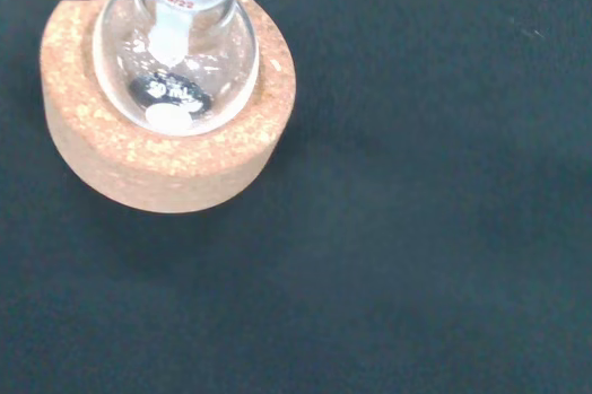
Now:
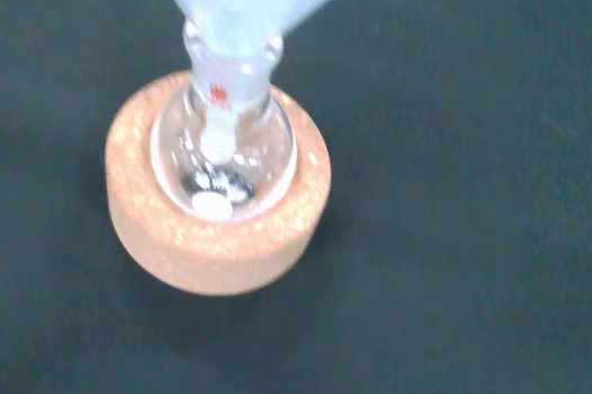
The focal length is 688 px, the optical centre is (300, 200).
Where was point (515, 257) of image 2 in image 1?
[483, 166]
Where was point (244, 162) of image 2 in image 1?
[199, 67]
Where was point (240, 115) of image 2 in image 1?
[195, 14]
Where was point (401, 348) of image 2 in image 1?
[370, 263]
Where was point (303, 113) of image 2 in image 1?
[263, 14]
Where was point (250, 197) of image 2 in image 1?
[208, 107]
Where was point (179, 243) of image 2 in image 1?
[131, 159]
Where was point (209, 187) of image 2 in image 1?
[162, 97]
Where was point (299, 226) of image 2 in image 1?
[264, 138]
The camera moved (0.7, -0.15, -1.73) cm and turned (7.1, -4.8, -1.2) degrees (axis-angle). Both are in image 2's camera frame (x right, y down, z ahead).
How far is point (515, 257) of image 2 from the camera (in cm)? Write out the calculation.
In image 1: (483, 166)
Lens distortion: small
With the camera's turn undone = (483, 166) rotated by (-7.1, 4.8, 1.2) degrees = (547, 256)
Disparity in x = 547 − 515 = 32 px
Pixels from centre = 547 − 300 = 247 px
Depth = (focal length × move right − pixels from centre × move ahead) / disparity = (688 × 0.7 − 247 × (-1.73)) / 32 = (481.6 − (-427.31)) / 32 = 908.91 / 32 = 28.4 cm
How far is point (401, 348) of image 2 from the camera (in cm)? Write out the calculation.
In image 1: (370, 263)
Lens distortion: small
With the camera's turn undone = (370, 263) rotated by (-7.1, 4.8, 1.2) degrees = (429, 354)
Disparity in x = 429 − 401 = 28 px
Pixels from centre = 429 − 300 = 129 px
Depth = (focal length × move right − pixels from centre × move ahead) / disparity = (688 × 0.7 − 129 × (-1.73)) / 28 = (481.6 − (-223.17)) / 28 = 704.77 / 28 = 25.2 cm
